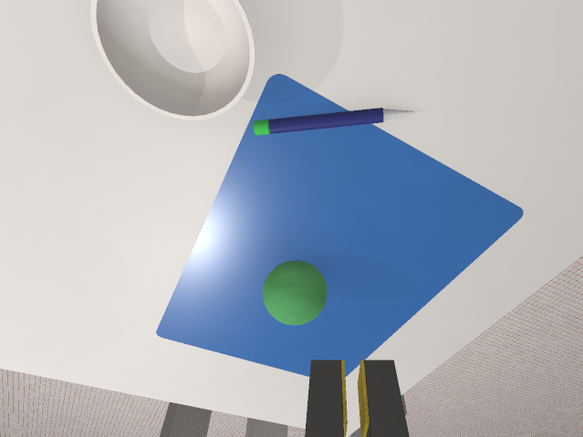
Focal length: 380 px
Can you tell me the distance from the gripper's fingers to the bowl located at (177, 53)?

24.5 cm

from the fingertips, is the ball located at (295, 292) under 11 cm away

No

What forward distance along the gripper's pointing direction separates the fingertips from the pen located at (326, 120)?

21.0 cm

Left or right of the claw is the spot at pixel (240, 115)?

Left

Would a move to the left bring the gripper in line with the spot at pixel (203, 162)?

Yes

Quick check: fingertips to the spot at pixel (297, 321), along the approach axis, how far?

15.0 cm

